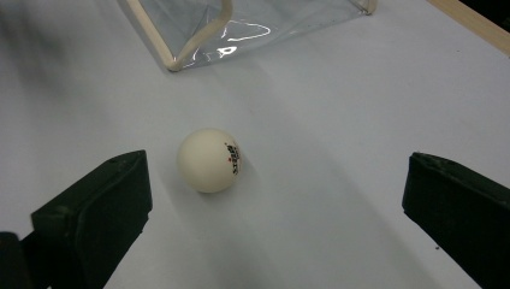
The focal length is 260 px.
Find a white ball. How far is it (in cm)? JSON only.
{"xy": [209, 153], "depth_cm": 14.6}
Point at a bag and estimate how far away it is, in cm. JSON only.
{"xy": [201, 31], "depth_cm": 21.0}
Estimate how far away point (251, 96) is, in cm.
22.0
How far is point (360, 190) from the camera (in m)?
0.18
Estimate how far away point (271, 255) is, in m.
0.16
